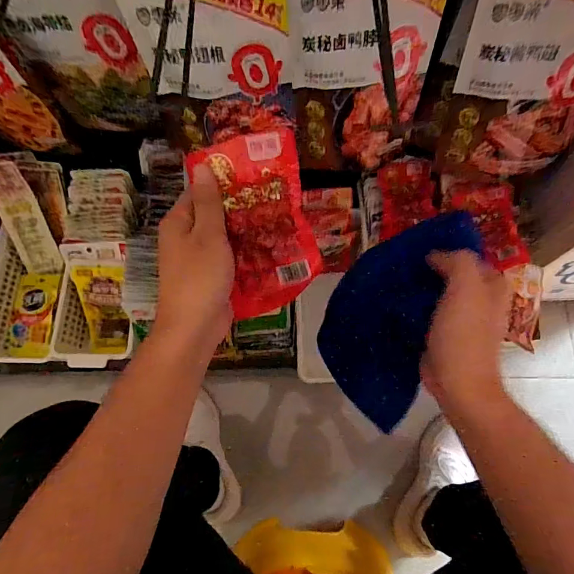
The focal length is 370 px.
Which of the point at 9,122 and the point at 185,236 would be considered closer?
the point at 185,236

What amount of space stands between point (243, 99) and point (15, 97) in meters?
0.295

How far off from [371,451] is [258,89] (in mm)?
637

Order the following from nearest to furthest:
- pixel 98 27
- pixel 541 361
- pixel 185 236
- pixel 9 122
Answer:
pixel 185 236 → pixel 98 27 → pixel 9 122 → pixel 541 361

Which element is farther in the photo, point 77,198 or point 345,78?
point 77,198

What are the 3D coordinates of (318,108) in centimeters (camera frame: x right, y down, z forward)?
(4.2, -23.0, 51.0)

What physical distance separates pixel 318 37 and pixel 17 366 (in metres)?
0.671

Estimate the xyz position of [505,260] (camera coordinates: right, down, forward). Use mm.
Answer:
(327, -39, 557)

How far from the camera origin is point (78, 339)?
2.065 feet

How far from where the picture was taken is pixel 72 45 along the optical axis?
49.0cm

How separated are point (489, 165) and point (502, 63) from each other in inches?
5.31

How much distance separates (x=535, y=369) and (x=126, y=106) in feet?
2.944

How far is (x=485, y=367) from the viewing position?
246 mm

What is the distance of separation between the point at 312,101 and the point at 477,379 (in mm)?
411

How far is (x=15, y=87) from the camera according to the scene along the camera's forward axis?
1.607ft

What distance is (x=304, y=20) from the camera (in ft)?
1.422

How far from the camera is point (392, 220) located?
0.627 meters

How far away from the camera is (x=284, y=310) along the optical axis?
566 millimetres

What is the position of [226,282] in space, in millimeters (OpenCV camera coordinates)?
(-44, -2, 276)

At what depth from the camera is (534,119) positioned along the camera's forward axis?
488 millimetres

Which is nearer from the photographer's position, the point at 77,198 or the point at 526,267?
the point at 526,267

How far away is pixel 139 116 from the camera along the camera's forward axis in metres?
0.576

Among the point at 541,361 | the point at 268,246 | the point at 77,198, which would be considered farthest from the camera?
the point at 541,361
